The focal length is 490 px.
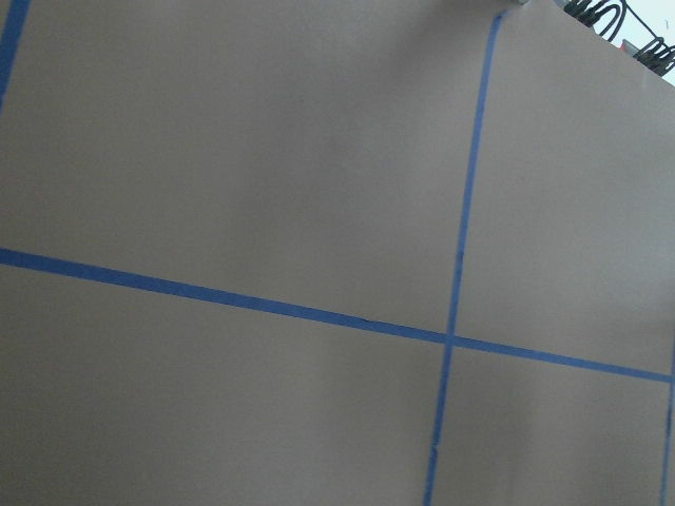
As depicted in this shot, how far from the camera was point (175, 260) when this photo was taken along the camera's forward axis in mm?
367

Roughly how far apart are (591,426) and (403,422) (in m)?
0.272

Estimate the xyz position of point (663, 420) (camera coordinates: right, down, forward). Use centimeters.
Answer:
(43.3, 21.8, 64.8)

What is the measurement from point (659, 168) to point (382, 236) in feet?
1.484

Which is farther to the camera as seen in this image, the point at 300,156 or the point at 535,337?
the point at 535,337

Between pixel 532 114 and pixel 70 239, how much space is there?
0.474 metres

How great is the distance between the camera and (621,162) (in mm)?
618

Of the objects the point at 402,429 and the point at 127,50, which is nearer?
the point at 127,50

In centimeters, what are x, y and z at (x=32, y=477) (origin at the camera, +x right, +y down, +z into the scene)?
(-20.2, 14.6, 32.2)

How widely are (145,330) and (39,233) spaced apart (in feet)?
0.314

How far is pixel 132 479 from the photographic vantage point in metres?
0.350

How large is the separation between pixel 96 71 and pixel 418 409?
38.9 centimetres

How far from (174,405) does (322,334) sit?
0.425ft

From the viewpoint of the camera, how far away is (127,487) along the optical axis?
13.71 inches

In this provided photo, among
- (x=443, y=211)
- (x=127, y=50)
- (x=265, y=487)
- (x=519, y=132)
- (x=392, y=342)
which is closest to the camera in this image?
(x=127, y=50)

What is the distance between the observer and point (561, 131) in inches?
22.31

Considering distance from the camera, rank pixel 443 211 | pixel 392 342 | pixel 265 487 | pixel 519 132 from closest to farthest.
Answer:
pixel 265 487
pixel 392 342
pixel 443 211
pixel 519 132

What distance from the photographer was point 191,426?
0.370 m

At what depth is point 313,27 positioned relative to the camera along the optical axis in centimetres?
42.3

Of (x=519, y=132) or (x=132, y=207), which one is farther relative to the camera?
(x=519, y=132)

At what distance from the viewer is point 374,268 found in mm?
447

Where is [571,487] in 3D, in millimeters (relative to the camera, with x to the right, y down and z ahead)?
(267, 266, 560)

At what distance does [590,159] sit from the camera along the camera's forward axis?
1.934 feet
